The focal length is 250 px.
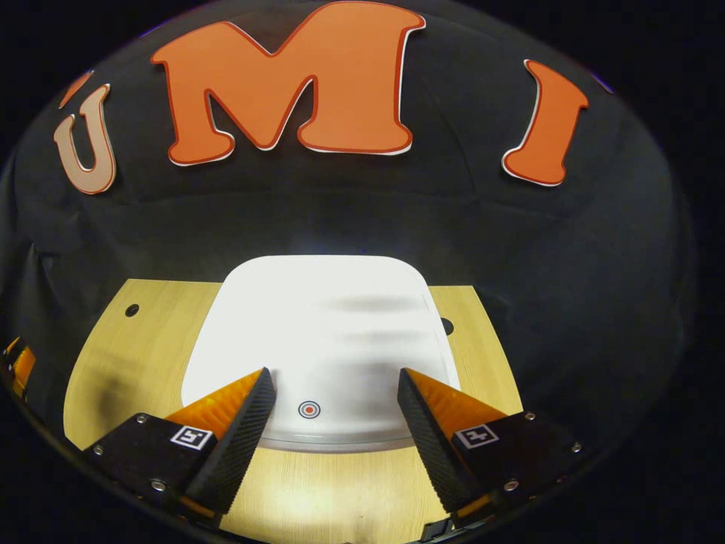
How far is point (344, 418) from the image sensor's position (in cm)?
13.4

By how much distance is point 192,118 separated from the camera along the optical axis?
0.19m

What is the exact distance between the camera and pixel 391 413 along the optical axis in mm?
139

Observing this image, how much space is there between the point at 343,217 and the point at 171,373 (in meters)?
0.48

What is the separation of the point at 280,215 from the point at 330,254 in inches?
4.91

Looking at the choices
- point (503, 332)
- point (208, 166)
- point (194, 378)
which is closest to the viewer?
point (194, 378)

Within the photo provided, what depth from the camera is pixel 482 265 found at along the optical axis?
1.647ft

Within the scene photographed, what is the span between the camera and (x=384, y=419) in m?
0.14

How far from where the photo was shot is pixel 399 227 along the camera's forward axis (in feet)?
1.31

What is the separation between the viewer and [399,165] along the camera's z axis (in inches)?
11.80

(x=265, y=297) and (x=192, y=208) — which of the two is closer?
(x=265, y=297)

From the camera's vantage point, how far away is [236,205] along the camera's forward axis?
33.0 centimetres

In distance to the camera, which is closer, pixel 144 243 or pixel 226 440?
pixel 226 440

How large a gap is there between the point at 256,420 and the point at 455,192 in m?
0.39

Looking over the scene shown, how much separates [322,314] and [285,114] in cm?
26.0

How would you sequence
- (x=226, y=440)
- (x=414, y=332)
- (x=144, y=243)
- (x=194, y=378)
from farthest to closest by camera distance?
(x=144, y=243)
(x=414, y=332)
(x=194, y=378)
(x=226, y=440)

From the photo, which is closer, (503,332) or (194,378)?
(194,378)

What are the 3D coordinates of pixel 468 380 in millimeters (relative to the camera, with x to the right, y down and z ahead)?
(222, 243, 413)

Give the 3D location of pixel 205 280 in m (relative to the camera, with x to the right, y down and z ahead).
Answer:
(-0.371, 0.022, 0.491)

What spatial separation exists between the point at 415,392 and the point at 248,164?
0.34 metres

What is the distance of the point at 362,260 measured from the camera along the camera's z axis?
25.5 centimetres

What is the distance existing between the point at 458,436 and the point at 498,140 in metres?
0.38

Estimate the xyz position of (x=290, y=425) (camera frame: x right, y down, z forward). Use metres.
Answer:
(-0.044, 0.115, 0.124)
